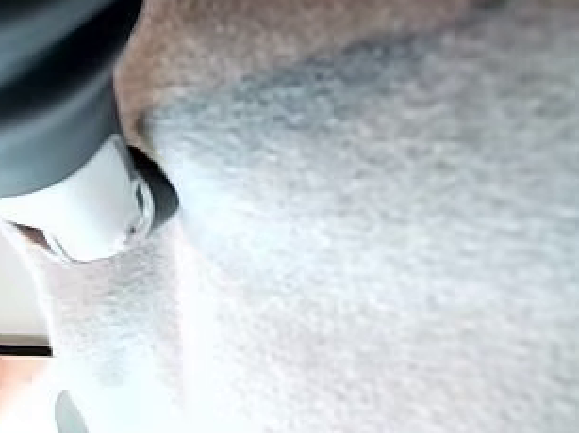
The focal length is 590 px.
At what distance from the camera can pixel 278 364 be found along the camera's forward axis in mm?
124

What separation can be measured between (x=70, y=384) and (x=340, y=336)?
0.06m

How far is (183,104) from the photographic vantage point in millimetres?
114

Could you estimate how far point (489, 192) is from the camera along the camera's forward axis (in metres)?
0.11

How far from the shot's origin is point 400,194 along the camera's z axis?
0.11 meters

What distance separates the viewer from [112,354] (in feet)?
0.41

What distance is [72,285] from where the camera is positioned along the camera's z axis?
119mm

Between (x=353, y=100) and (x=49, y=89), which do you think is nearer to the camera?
(x=49, y=89)

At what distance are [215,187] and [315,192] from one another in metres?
0.02

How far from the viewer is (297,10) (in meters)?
0.11

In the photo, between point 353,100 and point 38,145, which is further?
point 353,100

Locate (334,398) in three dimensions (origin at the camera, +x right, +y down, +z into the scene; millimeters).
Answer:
(9, 36, 126)

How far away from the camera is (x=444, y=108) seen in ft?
0.36

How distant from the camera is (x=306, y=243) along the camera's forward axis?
11.3 cm

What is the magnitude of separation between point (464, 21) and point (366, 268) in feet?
0.15

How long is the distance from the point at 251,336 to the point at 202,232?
24 mm

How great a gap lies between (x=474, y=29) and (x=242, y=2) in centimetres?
4.0

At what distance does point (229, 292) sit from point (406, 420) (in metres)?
0.04

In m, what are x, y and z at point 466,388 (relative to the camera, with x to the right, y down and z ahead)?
(0.034, 0.034, 0.128)

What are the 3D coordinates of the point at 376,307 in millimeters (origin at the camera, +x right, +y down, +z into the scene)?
(16, 17, 118)

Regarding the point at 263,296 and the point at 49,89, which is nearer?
the point at 49,89
